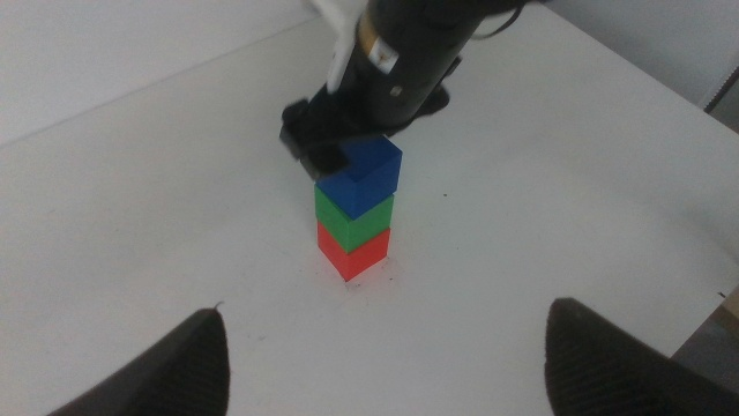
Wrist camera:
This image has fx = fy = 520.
**Is the camera closer to the surface at (514,164) than to the surface at (184,280)?
a: Yes
b: No**
b

**What is the distance between the camera and the surface at (619,310)?
a: 20.2 in
b: 12.6 in**
a

**What is the direct line distance between the surface at (525,239) and the surface at (514,164)?
a: 1.9 in
b: 4.1 in**
b

**how far away is the surface at (525,239) from the camera in this shot
a: 10.8 in
b: 15.3 in
c: 31.2 in
d: 21.9 in**
d

**Depth estimate for the surface at (240,310), please.
a: 19.3 in
b: 10.4 in**
a

